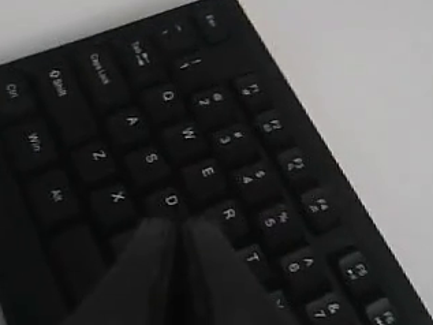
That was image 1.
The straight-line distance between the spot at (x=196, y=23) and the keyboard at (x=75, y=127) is 0.076 m.
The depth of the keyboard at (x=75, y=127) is 0.270 m.
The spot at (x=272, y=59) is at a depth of 0.305 m.
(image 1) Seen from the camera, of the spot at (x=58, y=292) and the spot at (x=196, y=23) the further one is the spot at (x=196, y=23).
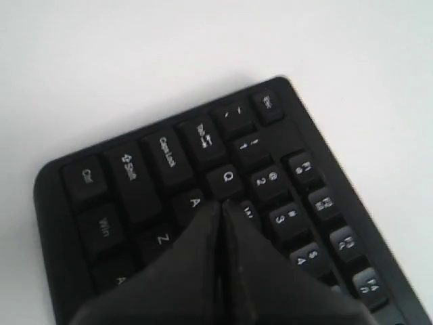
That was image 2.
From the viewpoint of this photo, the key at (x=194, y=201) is 0.152 m away.
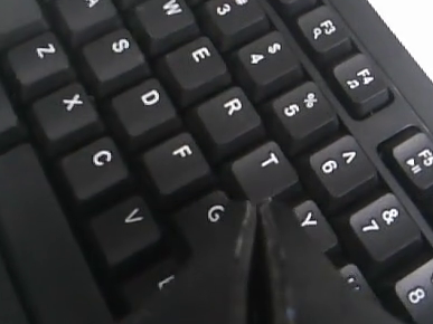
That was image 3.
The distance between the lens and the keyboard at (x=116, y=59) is 0.159 m.
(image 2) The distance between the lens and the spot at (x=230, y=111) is 0.170 m.
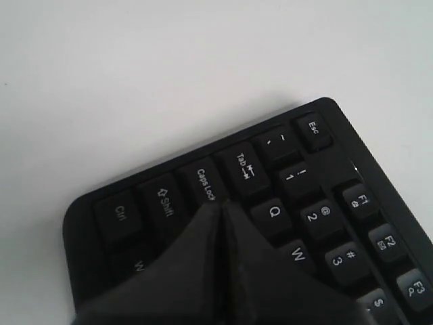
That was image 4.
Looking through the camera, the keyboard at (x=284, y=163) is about 0.151 m away.
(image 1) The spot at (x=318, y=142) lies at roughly 0.292 m from the camera.
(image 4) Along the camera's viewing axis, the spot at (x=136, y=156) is 0.170 m out.
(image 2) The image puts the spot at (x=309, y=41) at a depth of 0.219 m.
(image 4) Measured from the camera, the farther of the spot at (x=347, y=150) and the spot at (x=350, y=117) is the spot at (x=350, y=117).
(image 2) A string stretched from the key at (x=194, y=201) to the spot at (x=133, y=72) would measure 0.092 m.
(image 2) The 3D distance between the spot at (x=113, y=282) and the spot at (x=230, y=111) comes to 0.094 m.
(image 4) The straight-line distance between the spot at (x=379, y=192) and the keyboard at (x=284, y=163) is 0.042 m.
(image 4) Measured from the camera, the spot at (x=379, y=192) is 0.147 m away.
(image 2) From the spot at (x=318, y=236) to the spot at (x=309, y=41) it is 0.130 m.
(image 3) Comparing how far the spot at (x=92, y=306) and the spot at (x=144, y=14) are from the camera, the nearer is the spot at (x=92, y=306).
